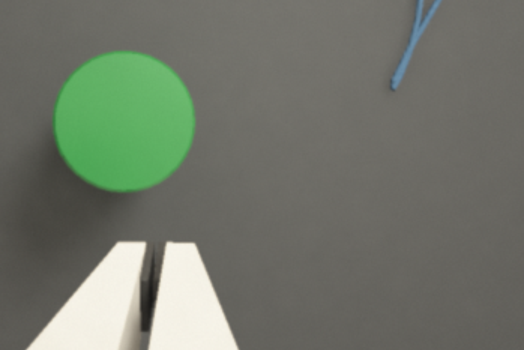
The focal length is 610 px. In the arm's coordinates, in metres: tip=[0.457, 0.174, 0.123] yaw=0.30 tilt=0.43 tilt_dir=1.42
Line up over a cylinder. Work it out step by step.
Cylinder: at (123, 122)
Spot straight below the gripper: (119, 220)
Error right in the image ~ -0.004 m
Error up in the image ~ 0.037 m
Image right, in the arm's axes = (cos(yaw), sin(yaw)) = (cos(0.30), sin(0.30)) = (0.955, 0.296)
Image up, in the arm's axes = (-sin(yaw), cos(yaw)) = (-0.296, 0.955)
Move = error right * image right + error up * image up = -0.004 * (0.955, 0.296) + 0.037 * (-0.296, 0.955) = (-0.015, 0.034) m
Goal = tip + move = (0.457, 0.174) + (-0.015, 0.034) = (0.442, 0.208) m
Distance to move = sqrt((-0.015)**2 + 0.034**2) = 0.037 m
Lined up before the move (within 0.02 m)? 0.037 >= 0.02, so no
